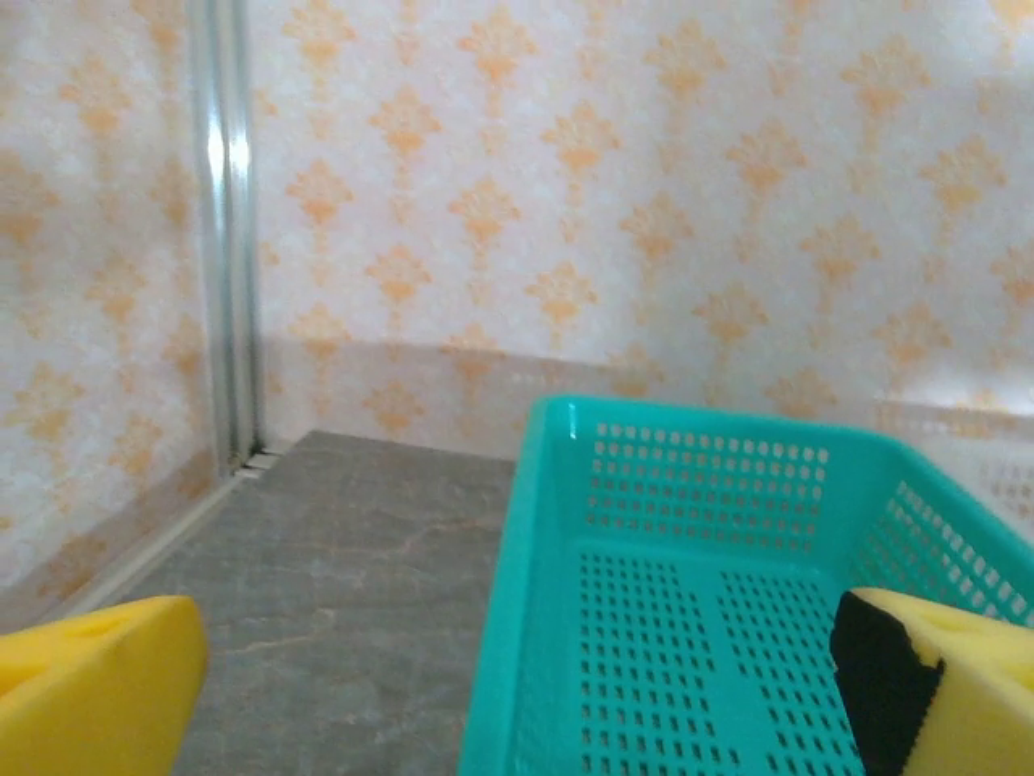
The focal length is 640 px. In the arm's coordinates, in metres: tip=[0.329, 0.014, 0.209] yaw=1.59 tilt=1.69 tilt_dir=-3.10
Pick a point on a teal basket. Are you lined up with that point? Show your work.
Teal basket: pixel (680, 556)
Spot straight below the gripper: below the image
Error right in the image ≈ 0.136 m
Error up in the image ≈ 0.321 m
Image right, in the arm's axes = (cos(yaw), sin(yaw)) = (cos(1.59), sin(1.59)) = (-0.019, 1.000)
Image up, in the arm's axes = (-sin(yaw), cos(yaw)) = (-1.000, -0.019)
Move = error right × image right + error up × image up = 0.136 × (-0.019, 1.000) + 0.321 × (-1.000, -0.019) = (-0.324, 0.130) m
Target = tip + move = (0.329, 0.014) + (-0.324, 0.130) = (0.005, 0.144) m
Length of the move = √((-0.324)² + 0.130²) = 0.349 m
Lined up (within 0.02 m)? 0.349 ≥ 0.02, so no
